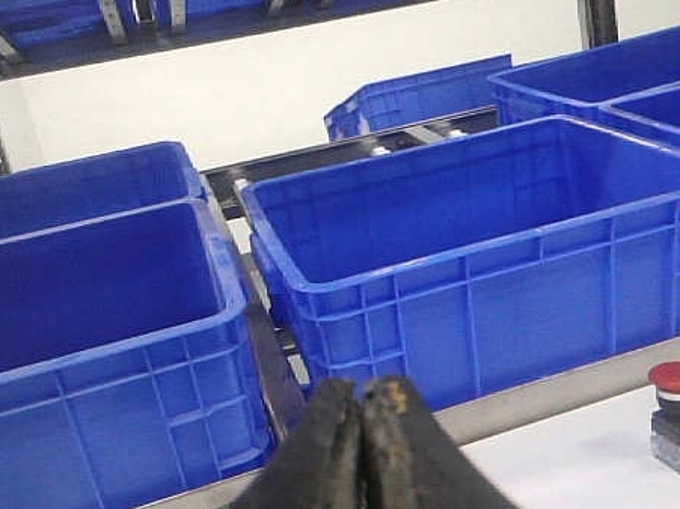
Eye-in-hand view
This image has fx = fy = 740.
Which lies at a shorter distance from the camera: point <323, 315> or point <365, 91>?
Point <323, 315>

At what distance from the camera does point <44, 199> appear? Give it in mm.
1103 mm

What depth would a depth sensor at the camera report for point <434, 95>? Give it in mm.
1885 mm

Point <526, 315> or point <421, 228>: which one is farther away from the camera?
Point <421, 228>

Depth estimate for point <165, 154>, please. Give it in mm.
1125 mm

